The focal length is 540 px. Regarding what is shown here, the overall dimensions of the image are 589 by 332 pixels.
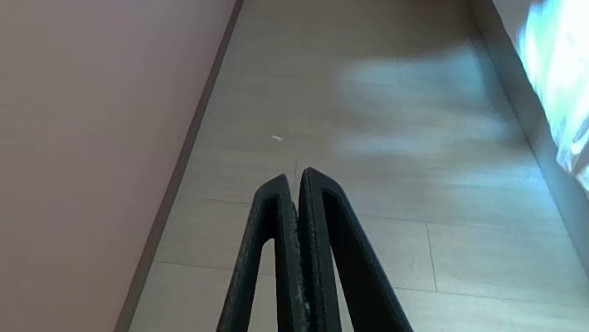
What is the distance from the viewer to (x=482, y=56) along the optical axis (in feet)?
5.962

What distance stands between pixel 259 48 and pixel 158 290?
3.269 ft

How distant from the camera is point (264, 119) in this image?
1.470 metres

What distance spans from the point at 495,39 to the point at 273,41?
68.0 cm

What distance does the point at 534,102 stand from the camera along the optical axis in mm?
1419

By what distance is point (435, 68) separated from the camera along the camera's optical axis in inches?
68.70

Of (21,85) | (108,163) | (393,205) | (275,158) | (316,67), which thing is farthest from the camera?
(316,67)

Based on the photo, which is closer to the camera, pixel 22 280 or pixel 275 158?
pixel 22 280

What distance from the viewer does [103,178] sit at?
795mm

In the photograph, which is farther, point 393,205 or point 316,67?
point 316,67

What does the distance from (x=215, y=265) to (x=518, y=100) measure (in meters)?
0.967

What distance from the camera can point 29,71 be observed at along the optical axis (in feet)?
1.846

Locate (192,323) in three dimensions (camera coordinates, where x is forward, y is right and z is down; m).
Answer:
(0.953, -0.185, 0.285)

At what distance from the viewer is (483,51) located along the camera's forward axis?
6.031 feet

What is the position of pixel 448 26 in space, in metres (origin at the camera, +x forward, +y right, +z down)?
(1.971, 0.519, -0.469)

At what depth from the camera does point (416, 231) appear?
3.864ft

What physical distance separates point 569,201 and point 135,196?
0.903m

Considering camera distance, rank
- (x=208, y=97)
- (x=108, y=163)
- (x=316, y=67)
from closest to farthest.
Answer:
(x=108, y=163) < (x=208, y=97) < (x=316, y=67)

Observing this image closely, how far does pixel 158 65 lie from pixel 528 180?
89.0 cm

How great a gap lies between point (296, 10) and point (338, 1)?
0.178 m

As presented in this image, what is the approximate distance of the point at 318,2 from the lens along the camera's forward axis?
2087 millimetres

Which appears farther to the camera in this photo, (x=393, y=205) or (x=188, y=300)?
(x=393, y=205)

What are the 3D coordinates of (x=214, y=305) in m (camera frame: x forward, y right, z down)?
(0.989, -0.151, 0.262)
